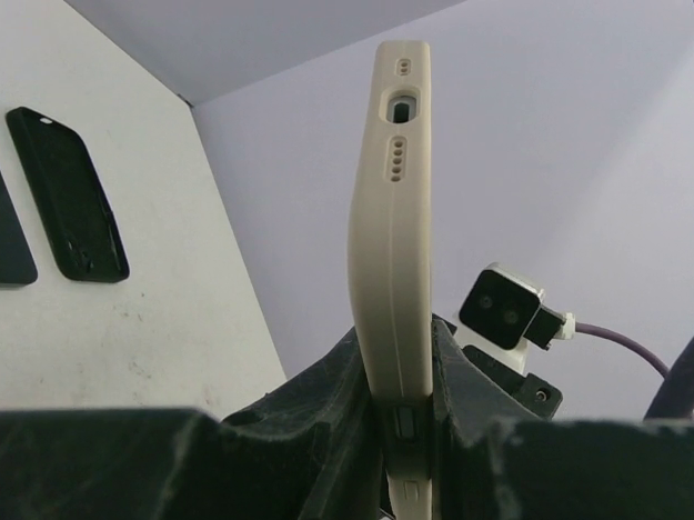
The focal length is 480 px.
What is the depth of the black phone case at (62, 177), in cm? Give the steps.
Actual size ≈ 15.6 cm
Edges: (40, 114), (99, 281)
Apparent size = √((99 − 40)² + (281 − 114)²) = 177 px
Distance from the camera = focal length × actual size ÷ apparent size = 480 × 15.6 ÷ 177 = 42.3 cm
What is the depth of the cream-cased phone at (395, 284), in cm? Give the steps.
Actual size ≈ 1.3 cm
Edges: (349, 285), (430, 284)
Apparent size = √((430 − 349)² + (285 − 284)²) = 81 px
Distance from the camera = focal length × actual size ÷ apparent size = 480 × 1.3 ÷ 81 = 7.7 cm
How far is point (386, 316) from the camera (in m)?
0.076
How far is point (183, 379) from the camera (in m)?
0.482
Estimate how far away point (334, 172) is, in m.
0.859
